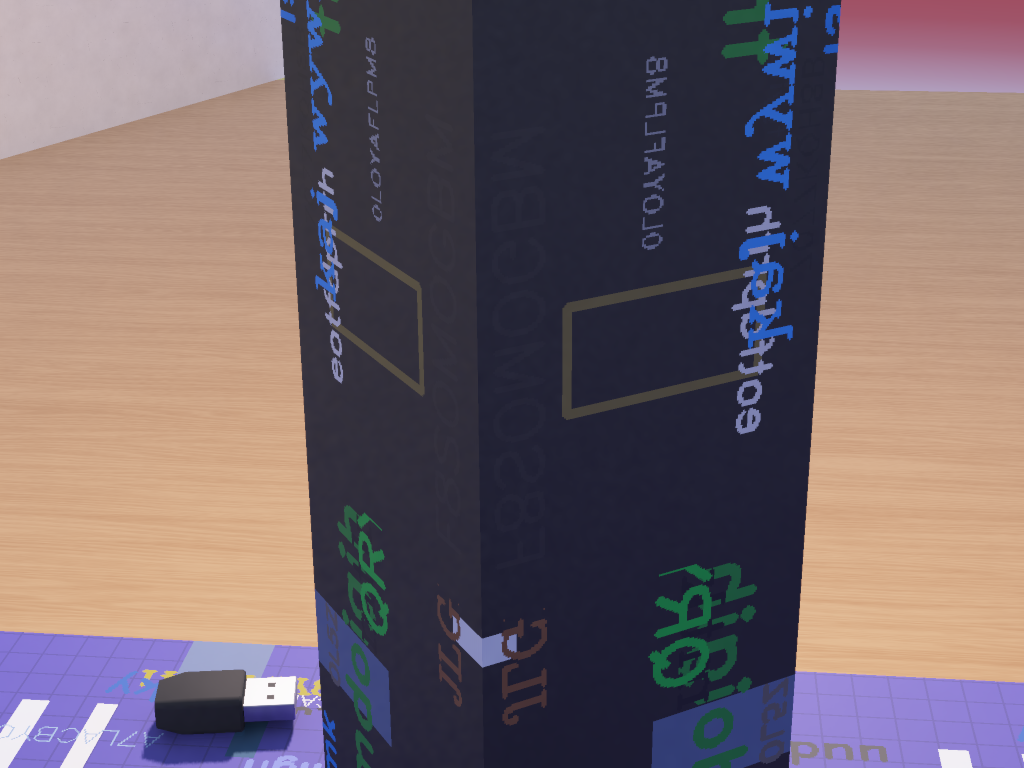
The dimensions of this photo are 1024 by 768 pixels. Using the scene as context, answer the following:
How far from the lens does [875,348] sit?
2896 mm

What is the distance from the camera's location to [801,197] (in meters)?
0.27

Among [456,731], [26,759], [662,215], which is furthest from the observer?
[26,759]

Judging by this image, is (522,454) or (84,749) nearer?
(522,454)

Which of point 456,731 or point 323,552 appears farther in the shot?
point 323,552

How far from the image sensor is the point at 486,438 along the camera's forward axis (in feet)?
0.85

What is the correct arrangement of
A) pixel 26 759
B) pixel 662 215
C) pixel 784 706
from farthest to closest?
pixel 26 759 → pixel 784 706 → pixel 662 215

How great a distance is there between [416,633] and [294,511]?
6.812ft

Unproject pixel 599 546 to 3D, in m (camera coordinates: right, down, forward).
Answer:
(0.014, 0.026, 0.276)

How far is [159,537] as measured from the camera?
2280 mm

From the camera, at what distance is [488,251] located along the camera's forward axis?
0.25 m

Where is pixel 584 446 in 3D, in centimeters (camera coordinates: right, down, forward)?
(1.1, 1.0, 26.8)

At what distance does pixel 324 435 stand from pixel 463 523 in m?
0.06

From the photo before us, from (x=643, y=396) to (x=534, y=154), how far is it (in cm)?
4.7

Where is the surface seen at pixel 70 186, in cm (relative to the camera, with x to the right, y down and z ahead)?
(-100.2, -44.8, 384.3)

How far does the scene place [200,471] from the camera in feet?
8.10

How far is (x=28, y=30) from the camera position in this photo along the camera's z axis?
4051 mm

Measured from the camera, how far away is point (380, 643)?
312 millimetres

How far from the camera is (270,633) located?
2.05 m

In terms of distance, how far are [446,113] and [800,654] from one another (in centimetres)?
182.4

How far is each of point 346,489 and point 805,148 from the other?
10.5cm

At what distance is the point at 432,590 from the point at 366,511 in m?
0.03

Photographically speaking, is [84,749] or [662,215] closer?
[662,215]
